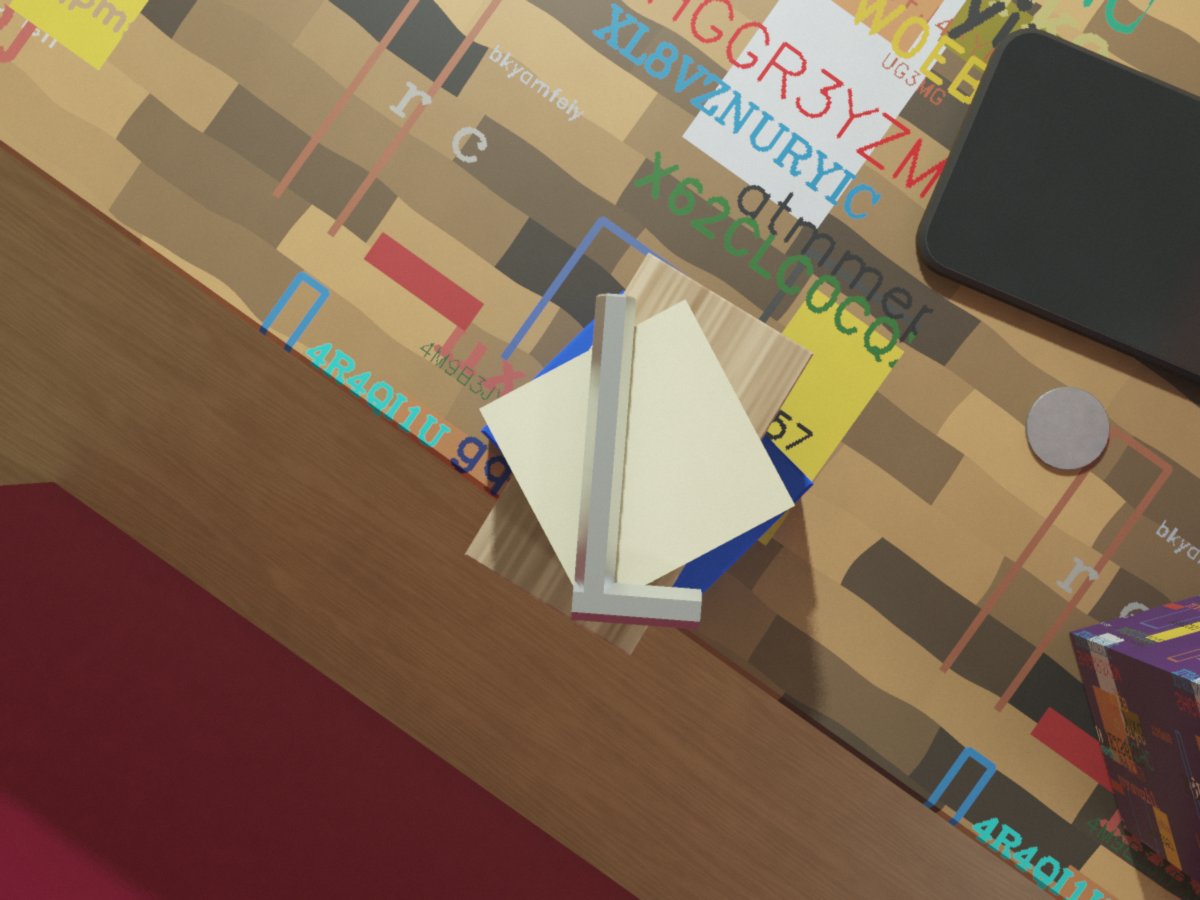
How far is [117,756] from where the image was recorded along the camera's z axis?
898 mm

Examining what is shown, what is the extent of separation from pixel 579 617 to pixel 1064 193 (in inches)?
8.59

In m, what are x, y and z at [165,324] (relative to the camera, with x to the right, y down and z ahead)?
(-0.411, -0.119, 1.381)

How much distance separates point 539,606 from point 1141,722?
1.013 meters

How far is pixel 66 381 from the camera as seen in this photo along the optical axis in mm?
1381

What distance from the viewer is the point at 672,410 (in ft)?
1.008

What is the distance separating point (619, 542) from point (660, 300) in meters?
0.075

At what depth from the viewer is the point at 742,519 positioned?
1.008 ft

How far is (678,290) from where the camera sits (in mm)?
356

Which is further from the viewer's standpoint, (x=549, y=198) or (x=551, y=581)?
(x=549, y=198)

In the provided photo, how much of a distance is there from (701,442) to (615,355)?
27mm

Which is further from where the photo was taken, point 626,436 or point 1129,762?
point 1129,762

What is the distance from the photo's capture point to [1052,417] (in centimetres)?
43.4

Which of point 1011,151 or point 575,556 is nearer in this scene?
point 575,556

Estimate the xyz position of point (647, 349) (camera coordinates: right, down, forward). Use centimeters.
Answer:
(1.0, -2.1, 30.7)

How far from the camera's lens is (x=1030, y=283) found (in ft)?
1.404

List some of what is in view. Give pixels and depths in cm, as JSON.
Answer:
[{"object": "hex key", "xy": [607, 489], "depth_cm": 30.0}, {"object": "cube", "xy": [669, 452], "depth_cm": 30.7}]

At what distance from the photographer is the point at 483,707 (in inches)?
54.40
